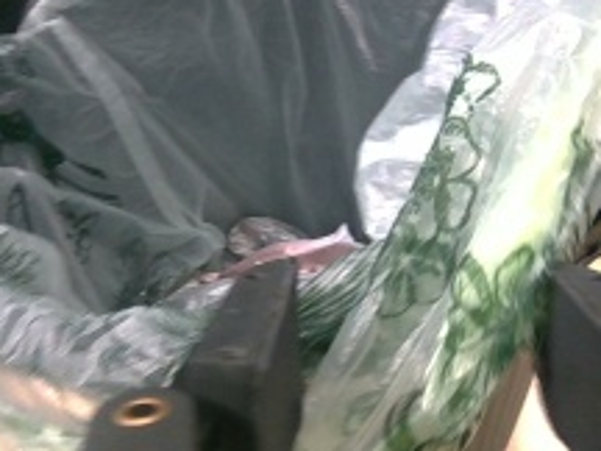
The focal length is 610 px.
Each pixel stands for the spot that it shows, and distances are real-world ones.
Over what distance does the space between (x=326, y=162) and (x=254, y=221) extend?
56mm

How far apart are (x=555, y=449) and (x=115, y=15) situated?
0.33 meters

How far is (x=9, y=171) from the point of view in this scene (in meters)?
0.23

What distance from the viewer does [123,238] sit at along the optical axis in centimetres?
28.4

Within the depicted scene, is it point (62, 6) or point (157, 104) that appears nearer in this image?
point (62, 6)

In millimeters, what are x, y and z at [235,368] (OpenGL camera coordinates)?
(-8, -17, -72)

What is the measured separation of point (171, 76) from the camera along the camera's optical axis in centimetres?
29.8

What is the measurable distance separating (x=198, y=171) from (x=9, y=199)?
0.370 feet

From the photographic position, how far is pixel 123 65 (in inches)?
11.17

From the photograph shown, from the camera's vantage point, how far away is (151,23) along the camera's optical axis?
0.935ft

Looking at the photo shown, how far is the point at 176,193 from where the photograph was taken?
1.023ft

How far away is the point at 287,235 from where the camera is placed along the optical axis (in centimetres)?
36.1

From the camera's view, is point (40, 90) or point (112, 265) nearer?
point (40, 90)

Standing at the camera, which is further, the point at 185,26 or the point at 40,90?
the point at 185,26

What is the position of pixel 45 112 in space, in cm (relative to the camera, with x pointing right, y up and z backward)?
(-9.9, 4.4, -25.3)

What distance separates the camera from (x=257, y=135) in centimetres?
33.1

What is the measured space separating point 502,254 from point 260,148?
9.84 inches

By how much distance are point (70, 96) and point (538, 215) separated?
0.22 m

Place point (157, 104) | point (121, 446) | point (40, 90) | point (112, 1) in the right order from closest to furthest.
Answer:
point (121, 446), point (40, 90), point (112, 1), point (157, 104)

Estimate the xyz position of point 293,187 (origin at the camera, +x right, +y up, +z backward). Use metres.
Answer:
(-0.003, 0.021, -0.352)

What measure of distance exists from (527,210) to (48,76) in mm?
214

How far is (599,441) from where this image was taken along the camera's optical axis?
7.5cm

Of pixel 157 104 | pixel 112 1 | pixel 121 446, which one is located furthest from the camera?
pixel 157 104
